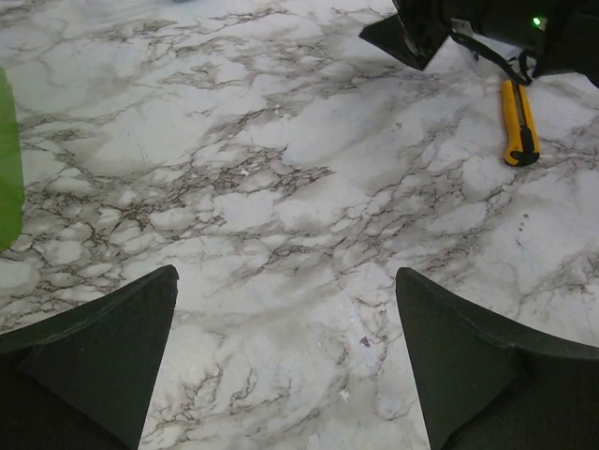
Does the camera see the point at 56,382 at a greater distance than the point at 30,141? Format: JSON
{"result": false}

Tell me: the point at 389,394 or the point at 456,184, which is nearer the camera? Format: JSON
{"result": "point at 389,394"}

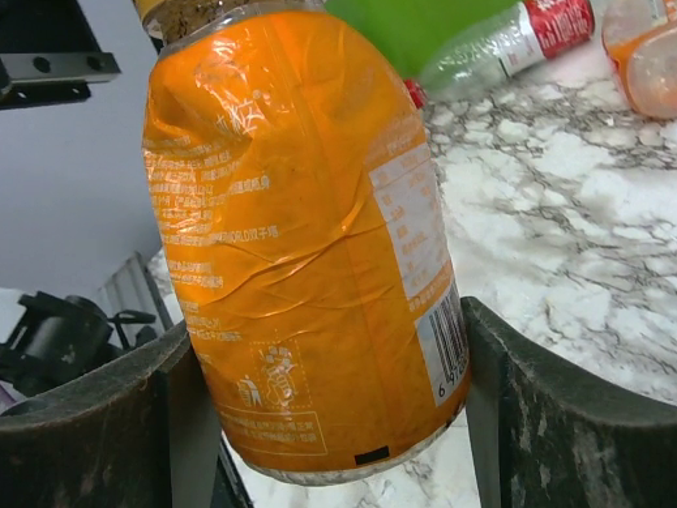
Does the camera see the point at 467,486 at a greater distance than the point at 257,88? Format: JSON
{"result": true}

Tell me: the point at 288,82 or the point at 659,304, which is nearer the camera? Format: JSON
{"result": "point at 288,82"}

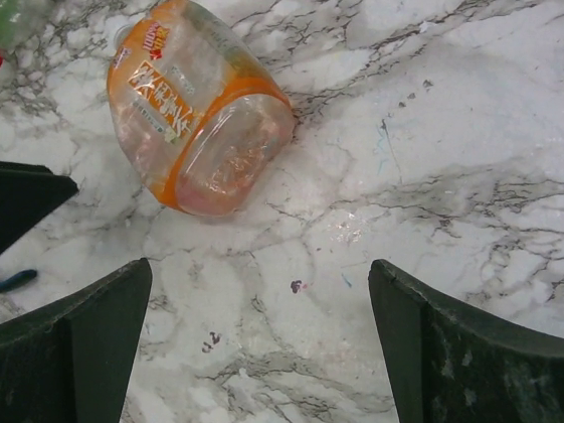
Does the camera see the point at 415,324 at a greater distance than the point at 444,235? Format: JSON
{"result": false}

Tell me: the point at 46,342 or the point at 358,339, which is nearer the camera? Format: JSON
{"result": "point at 46,342"}

